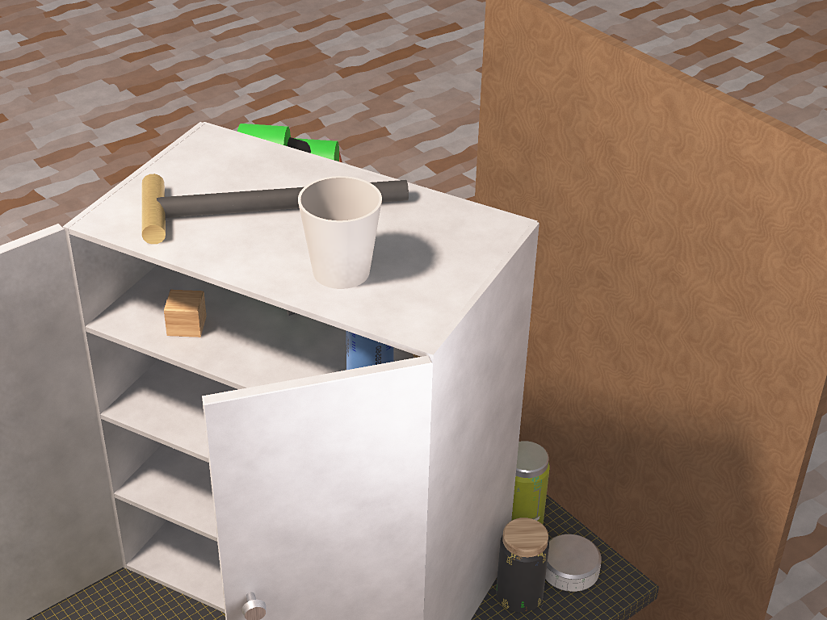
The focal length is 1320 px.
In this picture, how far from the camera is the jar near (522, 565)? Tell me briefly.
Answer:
178 centimetres.
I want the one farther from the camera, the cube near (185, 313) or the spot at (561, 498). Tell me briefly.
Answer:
The spot at (561, 498) lies farther out.
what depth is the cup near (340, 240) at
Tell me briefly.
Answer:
I'd say 140 centimetres.
